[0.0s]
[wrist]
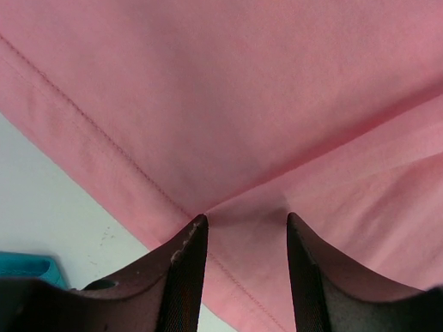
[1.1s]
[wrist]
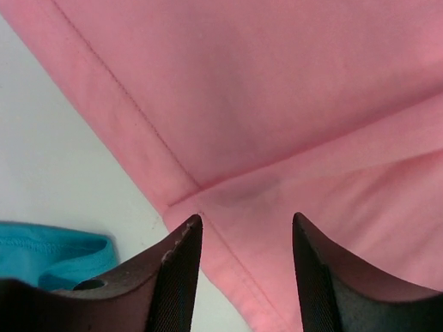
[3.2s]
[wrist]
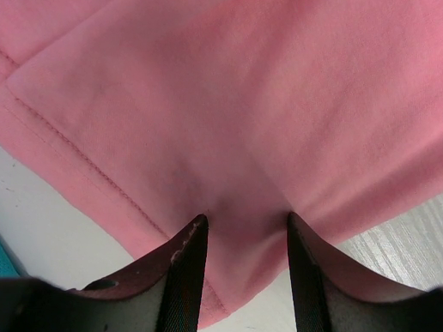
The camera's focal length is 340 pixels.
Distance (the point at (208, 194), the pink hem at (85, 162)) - 2 inches.
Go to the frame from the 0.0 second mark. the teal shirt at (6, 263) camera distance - 7 inches.
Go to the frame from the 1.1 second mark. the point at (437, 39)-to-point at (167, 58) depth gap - 1 inch.
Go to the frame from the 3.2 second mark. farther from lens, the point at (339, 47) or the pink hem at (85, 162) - The pink hem at (85, 162).
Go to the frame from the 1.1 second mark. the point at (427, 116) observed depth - 5 inches.
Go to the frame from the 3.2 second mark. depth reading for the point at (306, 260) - 4 inches.
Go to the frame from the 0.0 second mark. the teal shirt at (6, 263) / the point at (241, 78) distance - 6 inches.
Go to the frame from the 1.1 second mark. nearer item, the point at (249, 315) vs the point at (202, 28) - The point at (202, 28).
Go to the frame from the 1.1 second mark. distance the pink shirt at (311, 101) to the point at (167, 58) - 3 inches.
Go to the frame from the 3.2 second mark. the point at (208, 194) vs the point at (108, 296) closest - The point at (108, 296).
